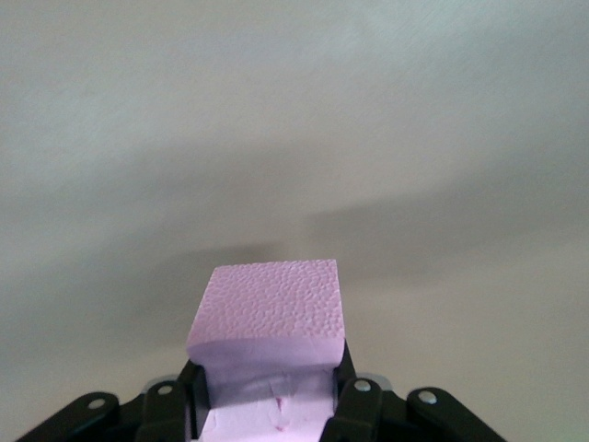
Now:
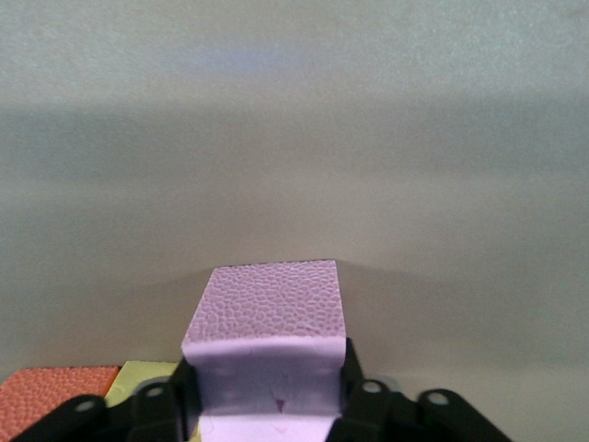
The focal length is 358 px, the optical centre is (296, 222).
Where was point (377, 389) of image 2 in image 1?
on the gripper
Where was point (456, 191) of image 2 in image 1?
[204, 288]
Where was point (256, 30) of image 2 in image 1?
[60, 243]
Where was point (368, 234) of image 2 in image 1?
[169, 323]
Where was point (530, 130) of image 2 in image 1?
[226, 247]
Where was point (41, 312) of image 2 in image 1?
[14, 409]
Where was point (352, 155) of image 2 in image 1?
[138, 285]
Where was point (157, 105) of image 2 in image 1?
[29, 289]
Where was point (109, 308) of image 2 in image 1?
[50, 397]
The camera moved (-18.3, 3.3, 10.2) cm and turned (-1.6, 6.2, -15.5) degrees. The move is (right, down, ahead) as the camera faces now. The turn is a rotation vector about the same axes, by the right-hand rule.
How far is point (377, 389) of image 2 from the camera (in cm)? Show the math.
In image 1: it moves with the camera, so can't triangulate
Estimated depth ≈ 11.2 cm
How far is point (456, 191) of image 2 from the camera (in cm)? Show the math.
In image 1: (204, 288)
Lens distortion: small
Without the rotation = (204, 288) rotated by (1.6, -6.2, 15.5) degrees = (149, 247)
Disparity in x = 149 − 456 = -307 px
Pixels from centre = 149 − 296 = -147 px
Depth = (focal length × move right − pixels from centre × move ahead) / disparity = (358 × (-18.3) − (-147) × 10.2) / (-307) = (-6551.4 − (-1499.4)) / (-307) = -5052 / (-307) = 16.5 cm
